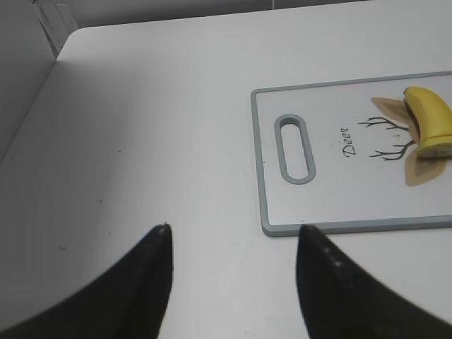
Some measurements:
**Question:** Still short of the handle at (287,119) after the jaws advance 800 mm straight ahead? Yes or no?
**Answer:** No

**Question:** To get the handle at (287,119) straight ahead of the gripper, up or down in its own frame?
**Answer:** down

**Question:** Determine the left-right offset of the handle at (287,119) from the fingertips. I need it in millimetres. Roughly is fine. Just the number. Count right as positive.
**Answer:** +73

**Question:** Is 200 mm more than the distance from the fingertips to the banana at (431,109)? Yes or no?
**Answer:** No

